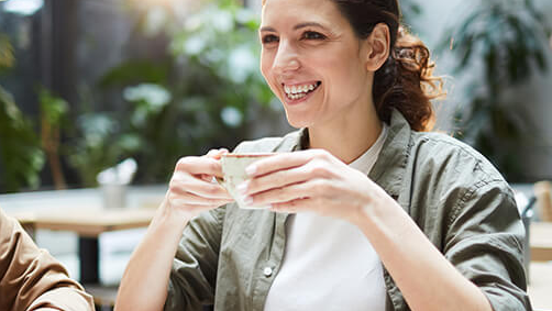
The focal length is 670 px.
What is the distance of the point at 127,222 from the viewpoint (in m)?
3.60

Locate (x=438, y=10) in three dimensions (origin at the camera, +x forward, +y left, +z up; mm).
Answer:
(6482, -1560, 1395)

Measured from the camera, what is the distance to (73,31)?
6.23m

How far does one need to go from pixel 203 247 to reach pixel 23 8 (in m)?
4.83

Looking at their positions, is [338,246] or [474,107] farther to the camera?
[474,107]

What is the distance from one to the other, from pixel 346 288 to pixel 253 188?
46cm

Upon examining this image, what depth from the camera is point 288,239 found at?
62.9 inches

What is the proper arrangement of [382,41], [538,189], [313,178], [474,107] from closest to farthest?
[313,178], [382,41], [538,189], [474,107]

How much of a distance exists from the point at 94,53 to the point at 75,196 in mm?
1427

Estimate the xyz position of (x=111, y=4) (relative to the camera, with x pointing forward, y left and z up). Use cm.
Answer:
(656, 159, 146)

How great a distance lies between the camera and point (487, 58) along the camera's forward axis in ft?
18.4

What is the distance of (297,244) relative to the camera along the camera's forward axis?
1.58 m

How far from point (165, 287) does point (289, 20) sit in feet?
2.22

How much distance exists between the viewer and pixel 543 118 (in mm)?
5969

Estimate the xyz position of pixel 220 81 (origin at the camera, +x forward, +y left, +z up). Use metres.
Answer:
(6.73, 0.55, 0.73)

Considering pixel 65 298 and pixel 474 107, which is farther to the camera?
pixel 474 107

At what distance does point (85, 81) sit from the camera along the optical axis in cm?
635

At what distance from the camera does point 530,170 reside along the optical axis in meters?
6.01

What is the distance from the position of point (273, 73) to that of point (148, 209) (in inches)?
114

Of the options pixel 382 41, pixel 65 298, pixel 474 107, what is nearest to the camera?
pixel 65 298

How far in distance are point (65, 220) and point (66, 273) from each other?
2235mm

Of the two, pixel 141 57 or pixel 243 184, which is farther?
pixel 141 57

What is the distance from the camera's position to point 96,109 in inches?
252
